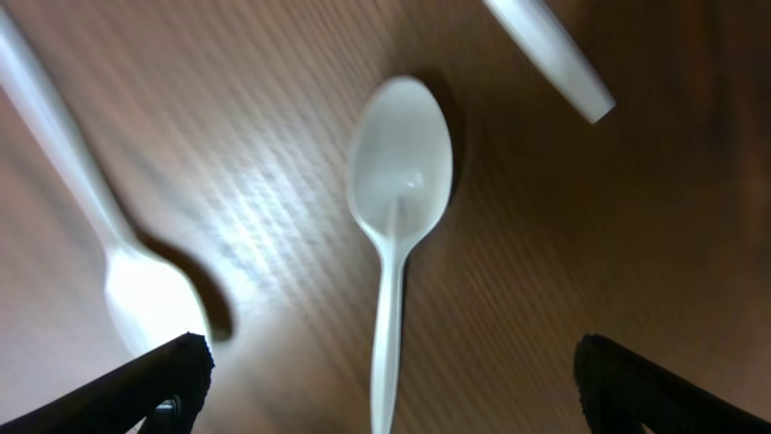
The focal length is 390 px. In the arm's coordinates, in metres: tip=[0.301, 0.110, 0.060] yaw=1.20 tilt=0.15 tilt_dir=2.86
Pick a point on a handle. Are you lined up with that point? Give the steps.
Handle: at (28, 86)
Where the gripper would land: (389, 251)
Error right in the picture ≈ -0.138 m
Error up in the picture ≈ 0.062 m
Picture right, in the arm's axes = (cos(yaw), sin(yaw)) = (cos(1.20), sin(1.20)) = (0.362, 0.932)
Picture up, in the arm's axes = (-sin(yaw), cos(yaw)) = (-0.932, 0.362)
Move = error right × picture right + error up × picture up = -0.138 × (0.362, 0.932) + 0.062 × (-0.932, 0.362) = (-0.108, -0.106) m
New position = tip + move = (0.301, 0.110) + (-0.108, -0.106) = (0.193, 0.004) m
Distance to move = √((-0.108)² + (-0.106)²) = 0.151 m
Lined up (within 0.02 m)? 0.151 ≥ 0.02, so no
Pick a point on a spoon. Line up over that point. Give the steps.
Spoon: at (400, 157)
Where the gripper would land: (389, 251)
Error right in the picture ≈ 0.004 m
Error up in the picture ≈ 0.039 m
Picture right, in the arm's axes = (cos(yaw), sin(yaw)) = (cos(1.20), sin(1.20)) = (0.362, 0.932)
Picture up, in the arm's axes = (-sin(yaw), cos(yaw)) = (-0.932, 0.362)
Move = error right × picture right + error up × picture up = 0.004 × (0.362, 0.932) + 0.039 × (-0.932, 0.362) = (-0.035, 0.018) m
New position = tip + move = (0.301, 0.110) + (-0.035, 0.018) = (0.266, 0.128) m
Distance to move = √((-0.035)² + 0.018²) = 0.039 m
Lined up to begin with (within 0.02 m)? 0.039 ≥ 0.02, so no
